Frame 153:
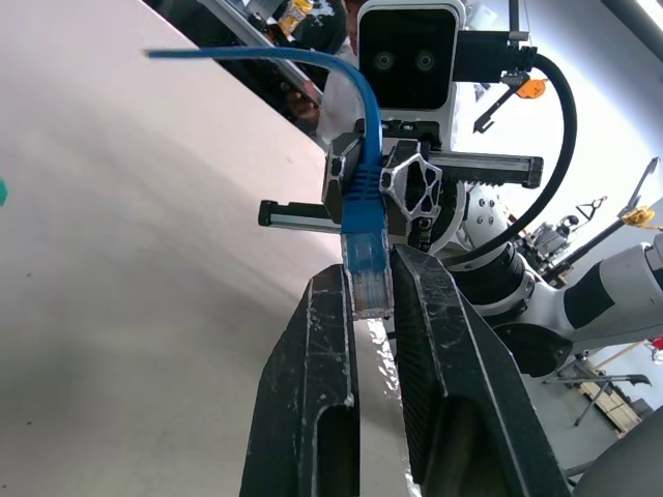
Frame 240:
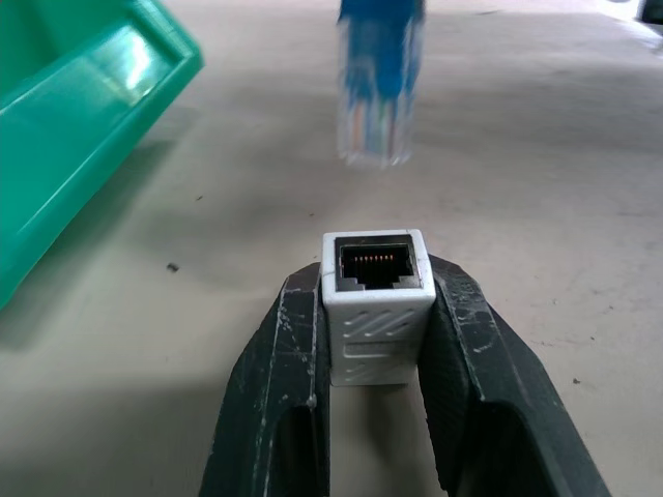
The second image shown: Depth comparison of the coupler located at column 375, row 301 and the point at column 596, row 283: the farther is the point at column 596, row 283.
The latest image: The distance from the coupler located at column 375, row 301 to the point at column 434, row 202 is 0.073 meters.
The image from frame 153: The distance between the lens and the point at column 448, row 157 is 0.164 meters.
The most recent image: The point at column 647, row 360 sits 0.095 meters from the camera.
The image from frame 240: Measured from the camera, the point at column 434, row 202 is 0.137 meters away.
